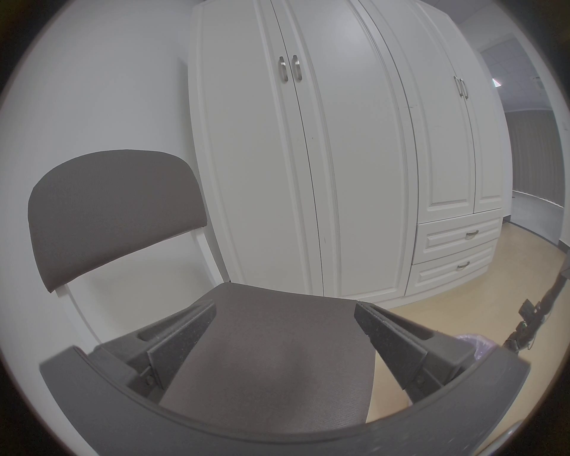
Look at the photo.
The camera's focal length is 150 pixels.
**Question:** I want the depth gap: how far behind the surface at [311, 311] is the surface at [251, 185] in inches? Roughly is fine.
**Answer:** 10

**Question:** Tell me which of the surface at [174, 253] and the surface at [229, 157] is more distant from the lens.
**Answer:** surface at [174, 253]

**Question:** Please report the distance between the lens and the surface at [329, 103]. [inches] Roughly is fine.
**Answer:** 16

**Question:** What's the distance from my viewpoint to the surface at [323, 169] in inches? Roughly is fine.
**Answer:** 18

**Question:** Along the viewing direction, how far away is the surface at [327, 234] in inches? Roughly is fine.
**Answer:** 21

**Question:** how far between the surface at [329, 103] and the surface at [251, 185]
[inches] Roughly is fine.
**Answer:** 15

